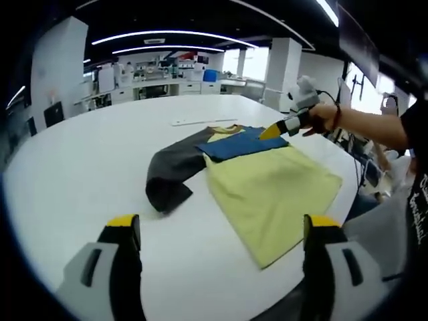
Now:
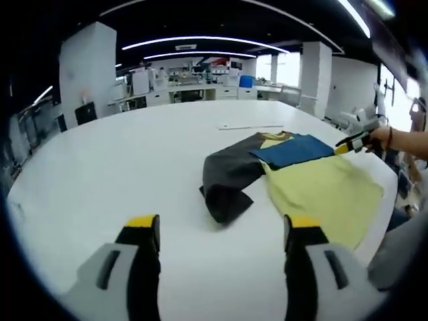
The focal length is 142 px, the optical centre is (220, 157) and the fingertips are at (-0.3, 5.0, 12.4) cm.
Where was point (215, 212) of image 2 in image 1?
[154, 202]
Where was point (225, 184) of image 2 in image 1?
[166, 177]
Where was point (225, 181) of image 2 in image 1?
[167, 174]
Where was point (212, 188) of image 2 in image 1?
[152, 181]
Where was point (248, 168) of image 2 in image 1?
[191, 161]
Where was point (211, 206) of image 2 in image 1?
[151, 197]
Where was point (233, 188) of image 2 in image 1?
[174, 180]
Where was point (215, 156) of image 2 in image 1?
[163, 152]
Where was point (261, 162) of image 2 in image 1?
[203, 156]
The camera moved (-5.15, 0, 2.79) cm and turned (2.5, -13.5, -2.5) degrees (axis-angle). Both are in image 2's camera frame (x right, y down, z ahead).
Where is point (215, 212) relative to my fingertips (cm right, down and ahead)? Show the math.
In image 1: (154, 202)
Lens distortion: too large to triangulate
Estimated depth ≈ 19.0 cm
Right of the camera ≈ -0.8 cm
Down from the camera ≈ 7.9 cm
From the fingertips = (right, down, depth) - fingertips = (-0.8, 7.9, 19.0) - (-0.3, 5.0, 12.4) = (-0.5, 2.9, 6.6) cm
If I closed now, would that point be between the fingertips? no
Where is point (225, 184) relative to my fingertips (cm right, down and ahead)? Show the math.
In image 1: (166, 177)
Lens distortion: too large to triangulate
Estimated depth ≈ 23.0 cm
Right of the camera ≈ 0.9 cm
Down from the camera ≈ 4.5 cm
From the fingertips = (right, down, depth) - fingertips = (0.9, 4.5, 23.0) - (-0.3, 5.0, 12.4) = (1.2, -0.5, 10.6) cm
If I closed now, would that point be between the fingertips? no
